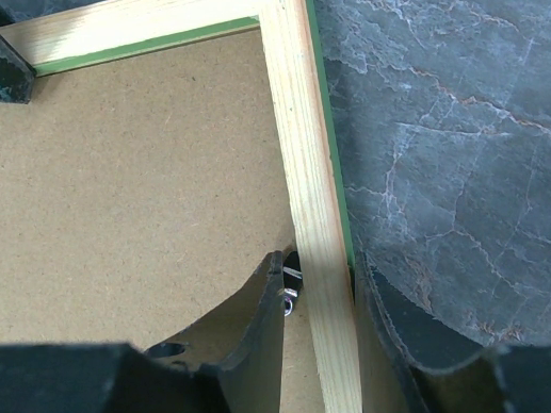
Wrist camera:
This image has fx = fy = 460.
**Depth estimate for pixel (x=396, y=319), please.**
approximately 8.6 centimeters

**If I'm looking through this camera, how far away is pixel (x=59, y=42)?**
approximately 15.9 centimeters

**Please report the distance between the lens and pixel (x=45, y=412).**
approximately 3.3 centimeters

